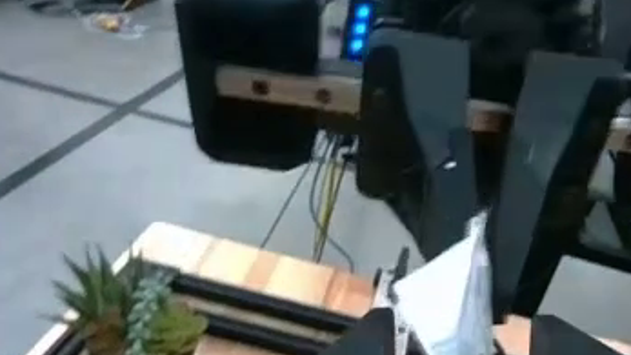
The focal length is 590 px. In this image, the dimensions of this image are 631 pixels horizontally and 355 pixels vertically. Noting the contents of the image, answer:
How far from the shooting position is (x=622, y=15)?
2.422ft

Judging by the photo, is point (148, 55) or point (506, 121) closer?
point (506, 121)

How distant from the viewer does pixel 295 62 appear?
195 millimetres

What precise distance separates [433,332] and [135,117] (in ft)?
10.681

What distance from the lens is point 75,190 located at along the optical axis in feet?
8.292

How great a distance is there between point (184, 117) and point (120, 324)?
280.3 centimetres

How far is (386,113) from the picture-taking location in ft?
0.578

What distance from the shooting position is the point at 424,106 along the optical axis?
16.1cm

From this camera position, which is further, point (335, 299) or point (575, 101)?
point (335, 299)

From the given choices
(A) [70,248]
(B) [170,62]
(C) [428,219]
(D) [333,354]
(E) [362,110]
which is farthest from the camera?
(B) [170,62]

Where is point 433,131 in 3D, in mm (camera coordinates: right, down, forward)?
(32, -12, 157)

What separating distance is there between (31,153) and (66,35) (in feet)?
5.174

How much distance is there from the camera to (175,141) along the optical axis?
9.944 ft

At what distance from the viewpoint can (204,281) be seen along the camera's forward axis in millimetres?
739

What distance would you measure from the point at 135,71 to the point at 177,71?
239mm

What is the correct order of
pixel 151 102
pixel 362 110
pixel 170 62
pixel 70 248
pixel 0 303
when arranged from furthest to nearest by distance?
1. pixel 170 62
2. pixel 151 102
3. pixel 70 248
4. pixel 0 303
5. pixel 362 110

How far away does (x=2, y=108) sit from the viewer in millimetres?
3059

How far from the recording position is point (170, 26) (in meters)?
4.591

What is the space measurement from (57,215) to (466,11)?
239.6 centimetres

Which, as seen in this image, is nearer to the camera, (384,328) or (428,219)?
(384,328)

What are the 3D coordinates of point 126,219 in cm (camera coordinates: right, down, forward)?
(-70.7, 16.6, 239.5)

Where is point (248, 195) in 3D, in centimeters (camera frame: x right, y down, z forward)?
(-28.3, 8.4, 267.7)

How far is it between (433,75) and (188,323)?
0.492 meters
